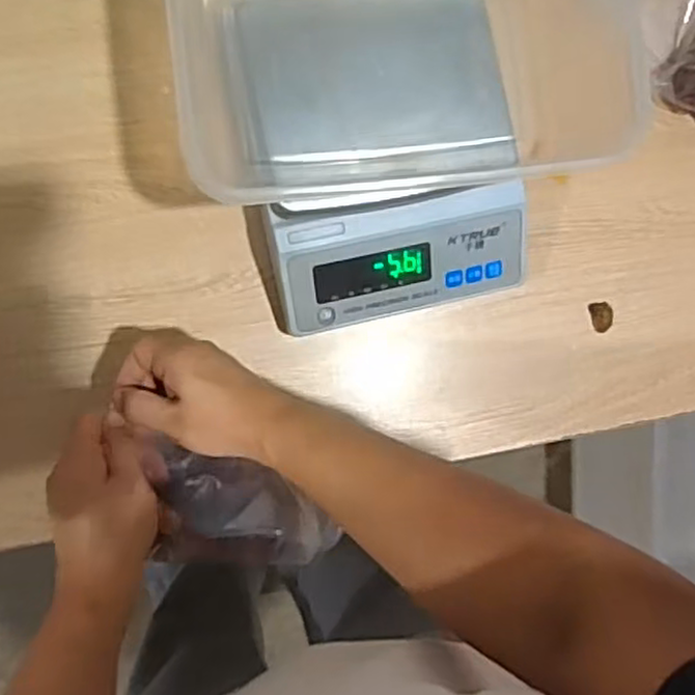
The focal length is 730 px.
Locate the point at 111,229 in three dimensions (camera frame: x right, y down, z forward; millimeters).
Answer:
(-175, -88, 530)

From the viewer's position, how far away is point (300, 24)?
464 millimetres

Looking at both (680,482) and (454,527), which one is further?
(680,482)

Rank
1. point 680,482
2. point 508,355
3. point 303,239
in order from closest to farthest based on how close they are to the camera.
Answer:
1. point 303,239
2. point 508,355
3. point 680,482

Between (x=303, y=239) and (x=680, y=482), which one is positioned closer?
(x=303, y=239)

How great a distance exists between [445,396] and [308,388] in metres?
0.11

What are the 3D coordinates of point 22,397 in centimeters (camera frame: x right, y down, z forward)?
(-23.5, 3.5, 52.7)

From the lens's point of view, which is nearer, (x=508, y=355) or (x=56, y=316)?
(x=56, y=316)

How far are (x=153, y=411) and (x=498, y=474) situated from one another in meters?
0.96

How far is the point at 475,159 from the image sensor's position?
505 millimetres

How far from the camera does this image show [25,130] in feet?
1.69

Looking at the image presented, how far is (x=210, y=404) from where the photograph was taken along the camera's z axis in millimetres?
435

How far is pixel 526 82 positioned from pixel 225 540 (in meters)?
0.37

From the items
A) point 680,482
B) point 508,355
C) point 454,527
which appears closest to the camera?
point 454,527

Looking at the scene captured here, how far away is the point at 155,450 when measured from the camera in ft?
1.54

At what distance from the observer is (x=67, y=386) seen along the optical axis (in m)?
0.53

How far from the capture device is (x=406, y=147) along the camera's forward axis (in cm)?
49.1

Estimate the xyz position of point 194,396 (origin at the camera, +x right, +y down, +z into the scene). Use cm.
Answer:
(-9.1, 2.8, 43.6)

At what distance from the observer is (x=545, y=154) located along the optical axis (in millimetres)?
511

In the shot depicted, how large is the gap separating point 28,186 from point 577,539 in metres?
0.43

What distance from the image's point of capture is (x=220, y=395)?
434 mm

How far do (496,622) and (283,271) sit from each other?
267mm

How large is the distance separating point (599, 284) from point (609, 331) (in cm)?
3.8
